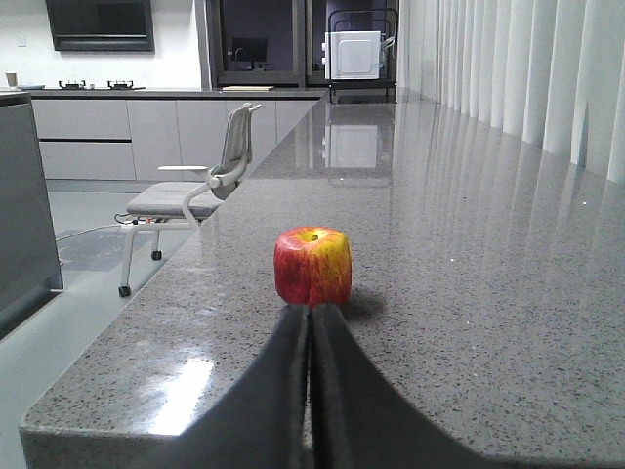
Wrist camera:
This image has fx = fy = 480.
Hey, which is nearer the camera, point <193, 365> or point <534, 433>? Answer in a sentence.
Comparing how far point <193, 365> and point <534, 433> are from the camera, the nearer is point <534, 433>.
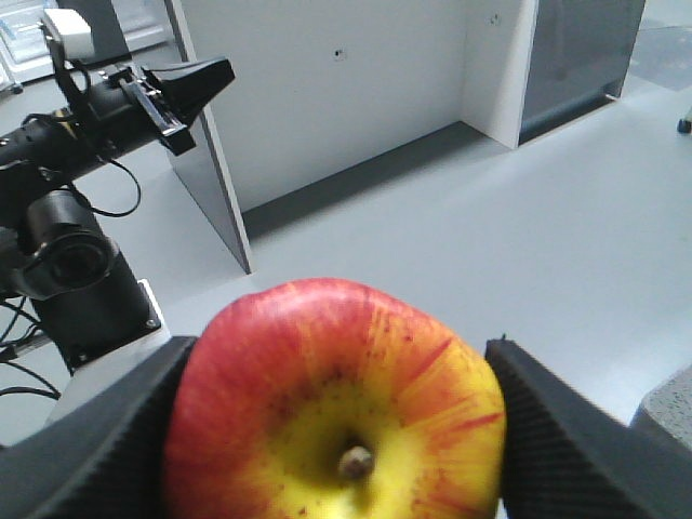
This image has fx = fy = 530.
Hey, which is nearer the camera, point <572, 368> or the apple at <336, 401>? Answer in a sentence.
Comparing how far point <572, 368> and the apple at <336, 401> are from the camera, the nearer is the apple at <336, 401>.
